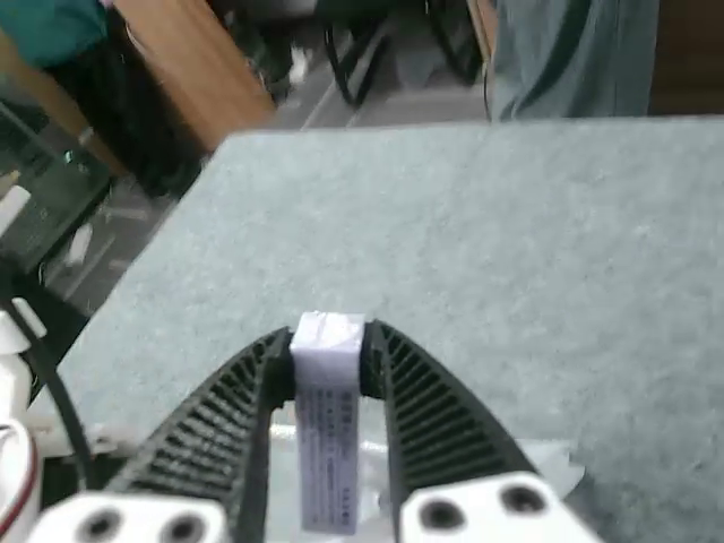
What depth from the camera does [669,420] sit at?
29.4cm

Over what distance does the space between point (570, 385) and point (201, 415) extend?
28.7cm

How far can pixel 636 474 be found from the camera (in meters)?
0.286

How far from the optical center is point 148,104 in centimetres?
172.2

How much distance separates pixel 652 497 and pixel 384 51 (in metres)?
1.771

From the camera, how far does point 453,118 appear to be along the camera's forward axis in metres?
1.449

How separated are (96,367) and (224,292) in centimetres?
16.2

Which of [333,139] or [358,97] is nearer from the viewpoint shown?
[333,139]

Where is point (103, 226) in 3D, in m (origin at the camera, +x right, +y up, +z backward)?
(-0.984, 0.154, -2.018)

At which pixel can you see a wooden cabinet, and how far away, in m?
(191, 68), 1.735 m

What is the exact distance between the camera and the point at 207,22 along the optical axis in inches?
65.02

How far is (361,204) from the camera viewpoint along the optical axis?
510 mm

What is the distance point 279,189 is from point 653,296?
388 millimetres

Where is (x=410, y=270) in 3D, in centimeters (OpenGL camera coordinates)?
(4.7, -0.4, -43.6)

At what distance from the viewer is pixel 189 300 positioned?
0.539 m

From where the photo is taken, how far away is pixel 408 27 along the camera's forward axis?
1.821 metres

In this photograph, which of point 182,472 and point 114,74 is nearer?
point 182,472

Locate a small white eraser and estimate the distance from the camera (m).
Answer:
[327, 430], 0.131 m
